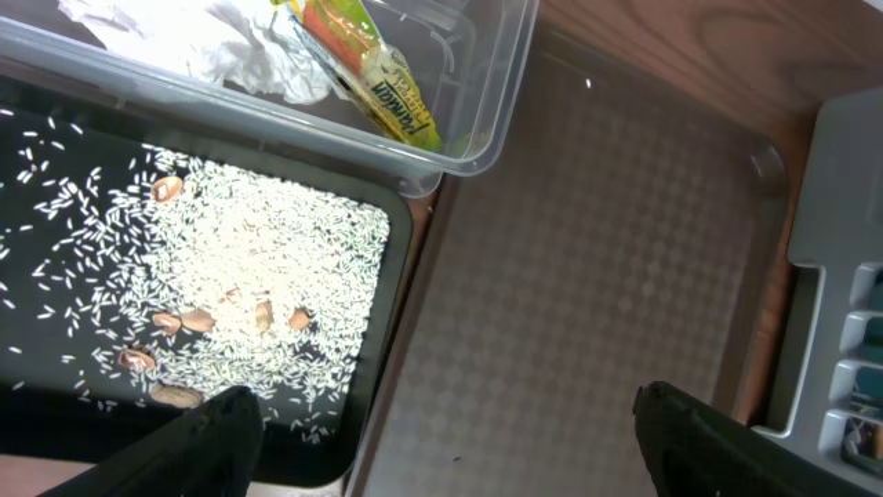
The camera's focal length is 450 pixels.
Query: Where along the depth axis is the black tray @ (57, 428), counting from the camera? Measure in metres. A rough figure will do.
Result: 0.26 m
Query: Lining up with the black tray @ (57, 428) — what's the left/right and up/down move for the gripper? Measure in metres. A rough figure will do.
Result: left by 0.22 m; down by 0.13 m
